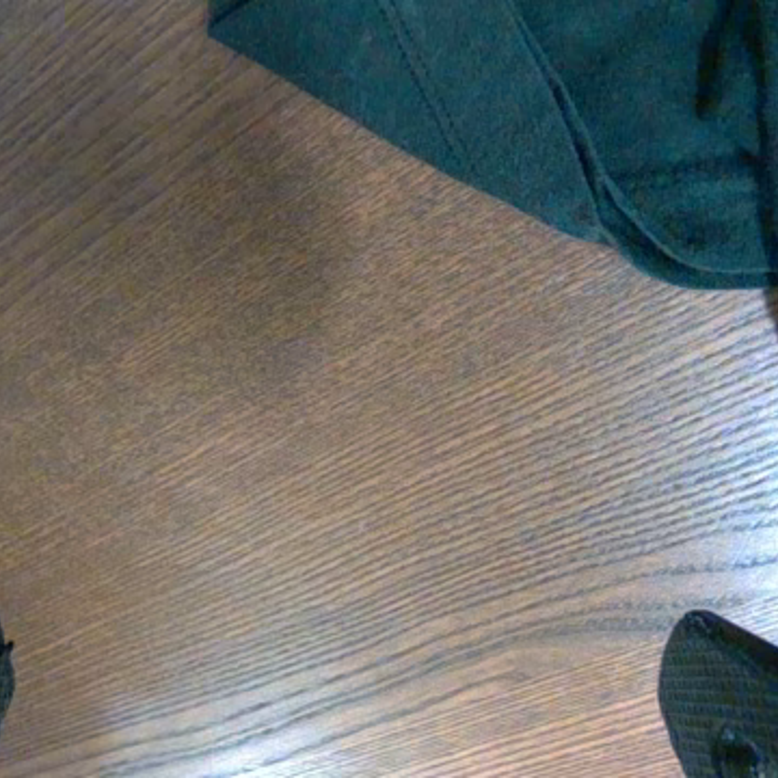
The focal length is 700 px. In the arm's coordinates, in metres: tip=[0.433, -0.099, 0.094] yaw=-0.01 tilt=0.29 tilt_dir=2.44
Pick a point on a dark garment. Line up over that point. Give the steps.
Dark garment: pixel (776, 141)
Going straight down, the gripper lands at: (422, 428)
Gap right in the picture ≈ 0.074 m
Gap up in the picture ≈ 0.072 m
Picture right, in the arm's axes = (cos(yaw), sin(yaw)) = (cos(-0.01), sin(-0.01)) = (1.000, -0.010)
Picture up, in the arm's axes = (-sin(yaw), cos(yaw)) = (0.010, 1.000)
Move = gap right · picture right + gap up · picture up = 0.074 · (1.000, -0.010) + 0.072 · (0.010, 1.000) = (0.075, 0.071) m
New position = tip + move = (0.433, -0.099) + (0.075, 0.071) = (0.508, -0.028) m
Distance to move = √(0.075² + 0.071²) = 0.103 m
Lined up before the move (within 0.02 m)? 0.103 ≥ 0.02, so no
